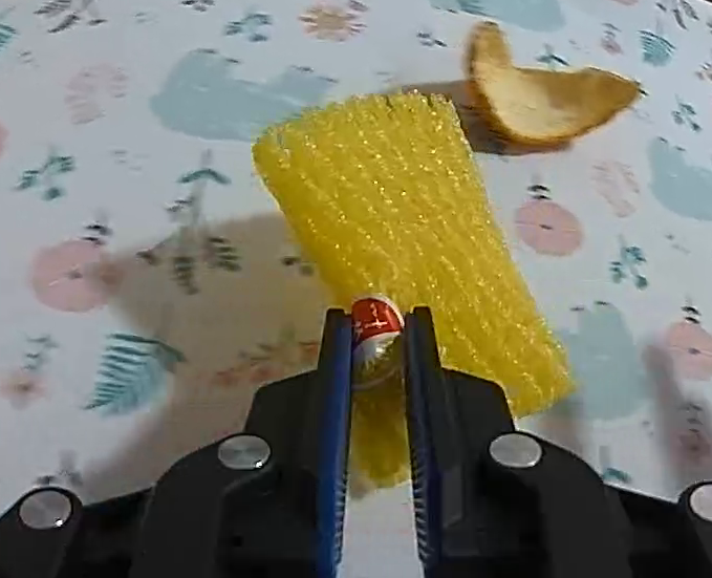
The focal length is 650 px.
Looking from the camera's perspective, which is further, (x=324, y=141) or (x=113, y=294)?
(x=113, y=294)

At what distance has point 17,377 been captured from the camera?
0.14m

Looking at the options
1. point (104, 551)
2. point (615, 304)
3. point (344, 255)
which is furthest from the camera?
point (615, 304)

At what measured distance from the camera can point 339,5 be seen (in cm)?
22.6

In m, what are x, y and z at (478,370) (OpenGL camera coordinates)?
(0.026, -0.018, -0.136)

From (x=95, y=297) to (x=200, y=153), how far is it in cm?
5.5

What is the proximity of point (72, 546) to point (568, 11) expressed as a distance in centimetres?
27.2

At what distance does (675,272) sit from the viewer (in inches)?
7.92

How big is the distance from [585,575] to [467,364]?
0.07m

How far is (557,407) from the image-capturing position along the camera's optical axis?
0.17 m

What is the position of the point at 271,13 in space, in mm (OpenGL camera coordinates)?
(-32, 99, -218)

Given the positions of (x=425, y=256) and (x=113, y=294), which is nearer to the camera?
(x=425, y=256)

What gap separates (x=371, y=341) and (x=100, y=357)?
0.233 feet

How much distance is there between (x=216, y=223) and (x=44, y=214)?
0.05 m

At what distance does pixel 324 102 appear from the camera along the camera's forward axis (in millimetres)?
204

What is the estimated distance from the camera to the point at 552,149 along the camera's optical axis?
0.705 feet

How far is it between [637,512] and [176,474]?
6.0 cm

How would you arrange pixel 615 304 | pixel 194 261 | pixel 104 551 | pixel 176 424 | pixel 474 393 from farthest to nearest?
pixel 615 304
pixel 194 261
pixel 176 424
pixel 474 393
pixel 104 551

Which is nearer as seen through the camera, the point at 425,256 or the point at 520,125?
the point at 425,256

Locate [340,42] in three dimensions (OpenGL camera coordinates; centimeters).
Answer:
(-0.6, 8.7, -21.8)

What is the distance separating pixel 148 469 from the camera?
0.459 feet

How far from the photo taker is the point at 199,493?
0.08 m

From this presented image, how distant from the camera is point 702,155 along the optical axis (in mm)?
234
